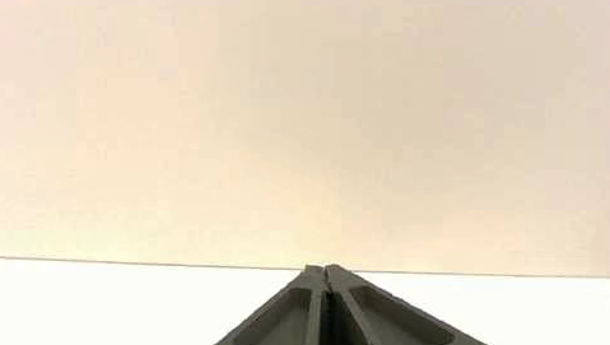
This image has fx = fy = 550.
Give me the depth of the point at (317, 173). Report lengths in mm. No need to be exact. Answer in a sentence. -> The distance from the camera to the point at (317, 173) is 689 millimetres.
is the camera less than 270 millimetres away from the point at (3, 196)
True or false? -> False.
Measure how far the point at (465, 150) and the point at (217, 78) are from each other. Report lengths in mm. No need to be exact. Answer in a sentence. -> Between the point at (465, 150) and the point at (217, 78), the distance is 323 millimetres.
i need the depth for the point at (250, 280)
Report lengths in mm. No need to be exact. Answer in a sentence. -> The z-distance from the camera to the point at (250, 280) is 715 millimetres.
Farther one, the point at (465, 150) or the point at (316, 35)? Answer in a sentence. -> Comparing how far the point at (465, 150) and the point at (316, 35) are from the camera, the farther is the point at (465, 150).
